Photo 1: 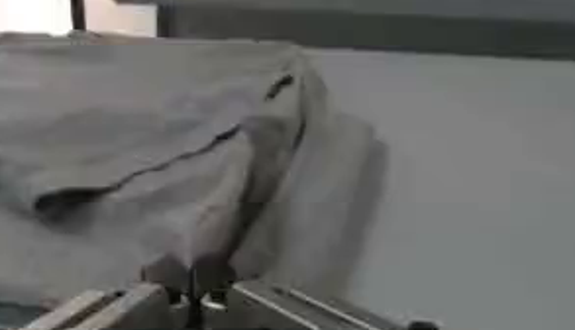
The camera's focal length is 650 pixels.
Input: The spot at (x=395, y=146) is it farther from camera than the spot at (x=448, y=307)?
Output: Yes.
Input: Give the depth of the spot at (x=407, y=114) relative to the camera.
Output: ~40.4 cm.
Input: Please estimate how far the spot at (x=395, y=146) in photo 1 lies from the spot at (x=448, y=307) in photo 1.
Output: ~13.1 cm.
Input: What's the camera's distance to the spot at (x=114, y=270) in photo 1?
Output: ~24.6 cm.
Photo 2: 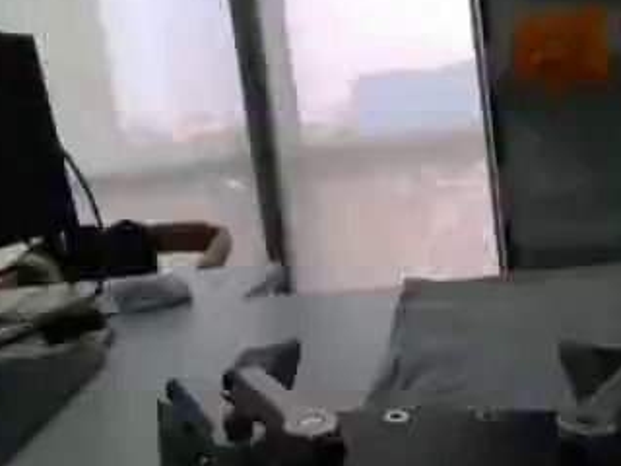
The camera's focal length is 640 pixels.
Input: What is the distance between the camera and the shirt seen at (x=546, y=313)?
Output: ~59.9 cm.
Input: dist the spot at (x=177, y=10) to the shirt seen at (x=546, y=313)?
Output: ~171.8 cm.
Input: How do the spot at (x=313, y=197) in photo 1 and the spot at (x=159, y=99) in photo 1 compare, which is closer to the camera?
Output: The spot at (x=313, y=197) in photo 1.
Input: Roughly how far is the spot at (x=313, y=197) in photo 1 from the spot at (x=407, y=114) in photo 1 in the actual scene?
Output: ~12.6 cm.
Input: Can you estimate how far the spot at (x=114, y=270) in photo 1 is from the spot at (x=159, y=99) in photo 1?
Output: ~18.0 cm.
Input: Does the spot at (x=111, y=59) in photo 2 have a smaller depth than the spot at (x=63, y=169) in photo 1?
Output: No.
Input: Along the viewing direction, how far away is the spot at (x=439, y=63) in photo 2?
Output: ~178.0 cm.
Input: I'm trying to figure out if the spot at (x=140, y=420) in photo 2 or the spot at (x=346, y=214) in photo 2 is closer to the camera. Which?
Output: The spot at (x=140, y=420) in photo 2.
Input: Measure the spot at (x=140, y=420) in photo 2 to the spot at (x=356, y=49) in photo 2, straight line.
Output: ~150.6 cm.
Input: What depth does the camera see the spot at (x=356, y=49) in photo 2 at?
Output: ~184.9 cm.
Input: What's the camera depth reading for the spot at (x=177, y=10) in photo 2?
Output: ~200.2 cm.
